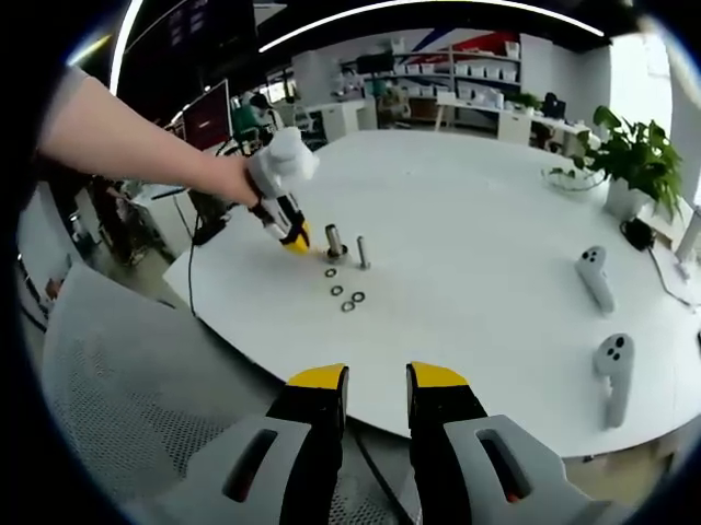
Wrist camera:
In the depth comparison of the spot at pixel (x=549, y=212) and the spot at pixel (x=222, y=120), the closer one is the spot at pixel (x=549, y=212).
The camera sees the spot at pixel (x=491, y=353) at a depth of 23.3 cm.
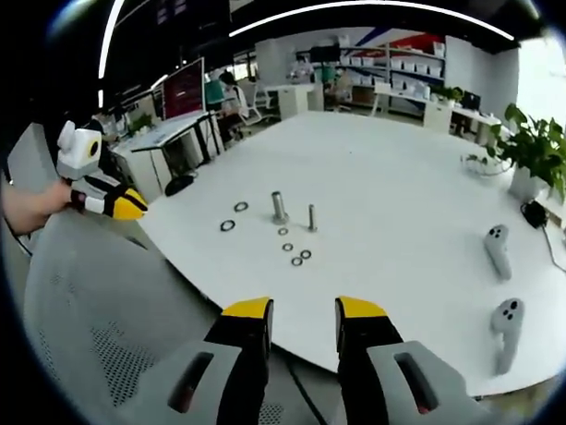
In the depth comparison of the spot at pixel (x=329, y=231) and the spot at pixel (x=358, y=115), the closer one is the spot at pixel (x=329, y=231).
The camera sees the spot at pixel (x=353, y=275) at a depth of 27.7 cm.
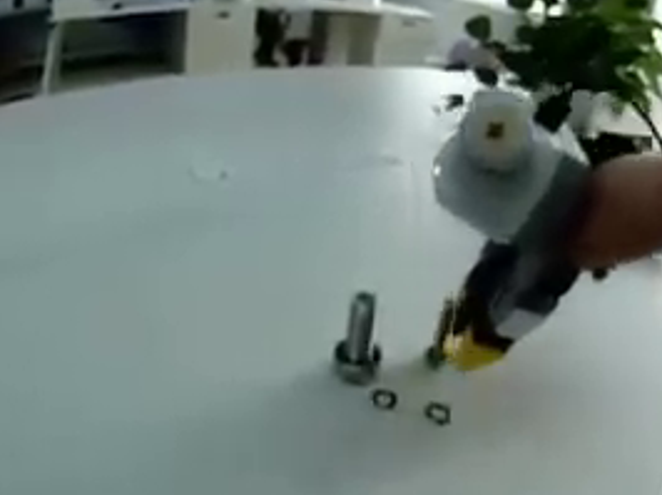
In the depth comparison of the spot at pixel (x=449, y=150) and the spot at pixel (x=596, y=73), the closer one is the spot at pixel (x=449, y=150).
The camera sees the spot at pixel (x=339, y=232) at a depth of 56.3 cm.
